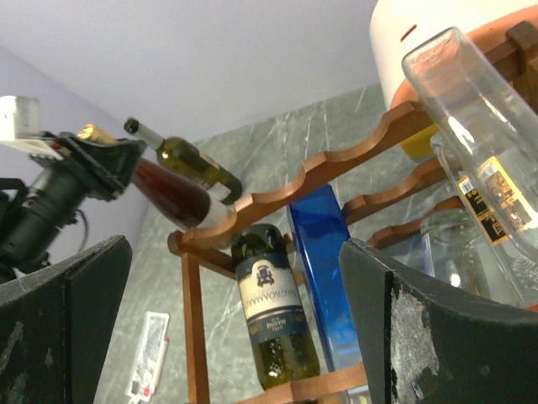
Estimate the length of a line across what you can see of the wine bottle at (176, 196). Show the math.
Actual size ≈ 6.5 cm
Edge pixels: (163, 215), (189, 180)
Apparent size = √((189 − 163)² + (215 − 180)²) = 44 px
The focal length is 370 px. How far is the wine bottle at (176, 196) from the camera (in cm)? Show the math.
Distance from the camera = focal length × actual size ÷ apparent size = 370 × 6.5 ÷ 44 = 54.7 cm
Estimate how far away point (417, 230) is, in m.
0.534
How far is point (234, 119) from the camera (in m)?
0.912
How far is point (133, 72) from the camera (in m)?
0.836
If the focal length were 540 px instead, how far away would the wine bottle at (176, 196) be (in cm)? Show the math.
Distance from the camera = focal length × actual size ÷ apparent size = 540 × 6.5 ÷ 44 = 79.8 cm
